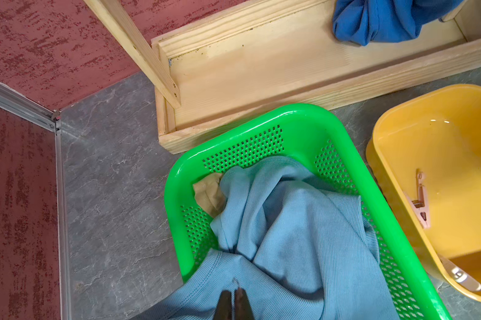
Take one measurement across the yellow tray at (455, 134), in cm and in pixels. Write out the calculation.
Real size ~ 24.1 cm
Edges: (448, 86), (448, 282)
Size in the image = 282 - 86 = 196 px
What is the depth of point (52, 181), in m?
0.541
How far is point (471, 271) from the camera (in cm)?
27.8
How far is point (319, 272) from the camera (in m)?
0.246
